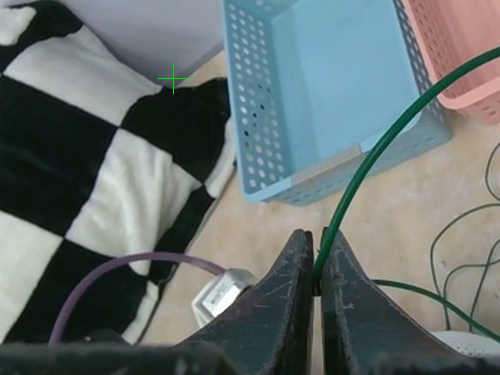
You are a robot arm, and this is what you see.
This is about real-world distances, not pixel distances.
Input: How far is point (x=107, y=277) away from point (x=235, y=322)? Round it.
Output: about 67 centimetres
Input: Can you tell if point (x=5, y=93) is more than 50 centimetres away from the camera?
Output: yes
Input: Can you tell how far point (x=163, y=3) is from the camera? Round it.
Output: about 76 centimetres
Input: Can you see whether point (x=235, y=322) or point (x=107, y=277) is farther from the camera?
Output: point (x=107, y=277)
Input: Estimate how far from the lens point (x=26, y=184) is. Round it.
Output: about 68 centimetres
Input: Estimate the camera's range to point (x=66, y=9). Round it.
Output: about 75 centimetres
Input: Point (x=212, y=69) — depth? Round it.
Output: about 81 centimetres
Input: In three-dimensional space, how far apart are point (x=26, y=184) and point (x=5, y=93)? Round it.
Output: about 11 centimetres
